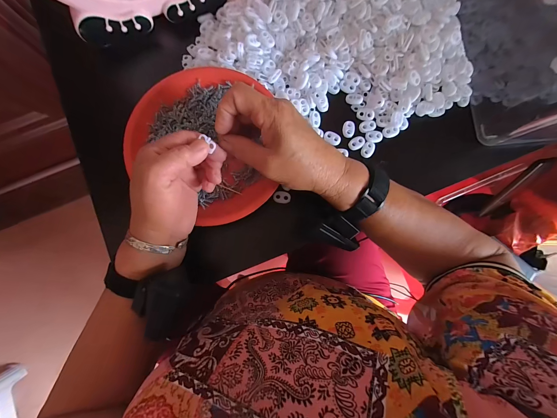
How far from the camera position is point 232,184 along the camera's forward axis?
31.7 centimetres

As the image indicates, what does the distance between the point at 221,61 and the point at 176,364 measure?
342mm

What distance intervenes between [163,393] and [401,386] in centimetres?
17.7

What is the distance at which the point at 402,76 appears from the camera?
0.323 metres

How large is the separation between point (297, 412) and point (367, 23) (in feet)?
1.344

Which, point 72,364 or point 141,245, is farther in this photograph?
point 72,364

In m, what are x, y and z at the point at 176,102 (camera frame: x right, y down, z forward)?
(-0.132, -0.137, 0.322)

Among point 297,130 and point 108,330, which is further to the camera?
point 108,330

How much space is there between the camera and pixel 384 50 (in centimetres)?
32.2

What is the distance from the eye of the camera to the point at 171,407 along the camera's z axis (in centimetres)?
18.6

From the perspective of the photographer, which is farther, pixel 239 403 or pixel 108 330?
pixel 108 330

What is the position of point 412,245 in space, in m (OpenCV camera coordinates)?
(0.141, 0.038, 0.263)

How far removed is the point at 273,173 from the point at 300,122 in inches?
1.99

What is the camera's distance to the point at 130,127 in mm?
301

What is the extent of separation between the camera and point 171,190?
0.220m

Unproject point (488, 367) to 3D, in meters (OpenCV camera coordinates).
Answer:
(0.143, 0.107, 0.170)

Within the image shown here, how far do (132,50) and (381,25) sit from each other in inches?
13.89

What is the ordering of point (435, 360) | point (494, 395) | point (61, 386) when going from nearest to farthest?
point (494, 395)
point (435, 360)
point (61, 386)

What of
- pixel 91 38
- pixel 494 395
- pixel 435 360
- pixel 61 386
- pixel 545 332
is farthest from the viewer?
pixel 91 38

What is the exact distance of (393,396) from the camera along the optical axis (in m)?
0.163

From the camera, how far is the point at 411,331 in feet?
0.851

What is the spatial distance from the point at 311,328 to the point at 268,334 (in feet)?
0.130

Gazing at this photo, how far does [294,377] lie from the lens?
186 millimetres
